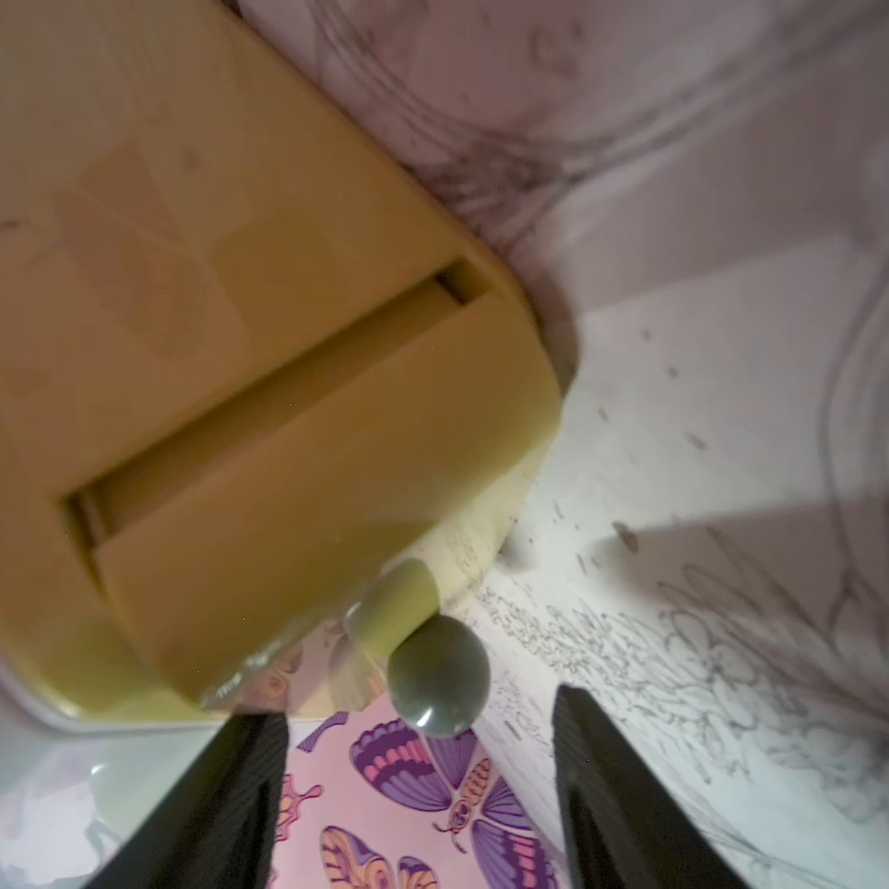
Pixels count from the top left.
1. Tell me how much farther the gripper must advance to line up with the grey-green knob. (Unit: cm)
About 3.1cm along the axis.
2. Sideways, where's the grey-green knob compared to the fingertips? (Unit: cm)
Just about 0.5cm right.
